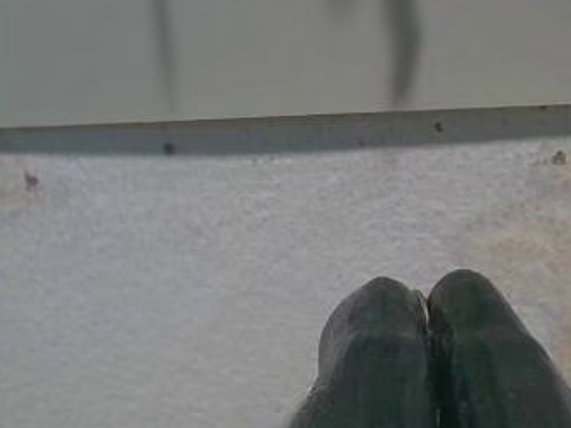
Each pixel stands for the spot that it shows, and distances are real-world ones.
(1) Could you work out the distance between the spot at (261, 418) and the spot at (309, 16)?
Solution: Estimated: 0.138 m.
(2) What's the z-distance of the spot at (536, 271) from the camera?
Solution: I'd estimate 0.192 m.
(3) What is the direct line distance between the spot at (74, 193) and the spot at (418, 9)?
Solution: It's about 0.122 m.
